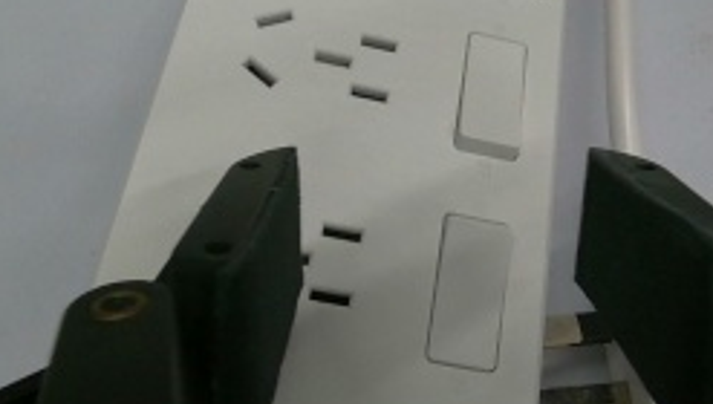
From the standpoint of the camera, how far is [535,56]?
0.457ft

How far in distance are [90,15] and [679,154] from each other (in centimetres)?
15.6

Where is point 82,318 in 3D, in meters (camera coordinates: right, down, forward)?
(-0.029, 0.012, 0.068)

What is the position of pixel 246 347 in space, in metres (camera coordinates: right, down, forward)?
(-0.013, 0.017, 0.075)

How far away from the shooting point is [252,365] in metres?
0.08

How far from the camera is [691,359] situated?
7.7 centimetres

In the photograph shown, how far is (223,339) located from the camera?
0.07 meters

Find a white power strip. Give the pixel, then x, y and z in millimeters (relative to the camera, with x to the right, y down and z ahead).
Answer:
[368,137], at (3, -13, 130)

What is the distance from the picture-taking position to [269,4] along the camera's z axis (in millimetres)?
138

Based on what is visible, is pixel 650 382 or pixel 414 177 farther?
pixel 414 177

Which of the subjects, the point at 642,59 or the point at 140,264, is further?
the point at 642,59

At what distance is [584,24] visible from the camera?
167 mm

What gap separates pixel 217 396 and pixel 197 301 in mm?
12

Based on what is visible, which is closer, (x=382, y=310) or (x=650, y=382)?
(x=650, y=382)

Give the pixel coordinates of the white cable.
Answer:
(616, 7)

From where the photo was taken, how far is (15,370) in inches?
5.23

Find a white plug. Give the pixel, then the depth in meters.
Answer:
(596, 391), 0.128 meters

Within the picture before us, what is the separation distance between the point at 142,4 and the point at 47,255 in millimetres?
67

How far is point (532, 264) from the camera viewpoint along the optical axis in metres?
0.12
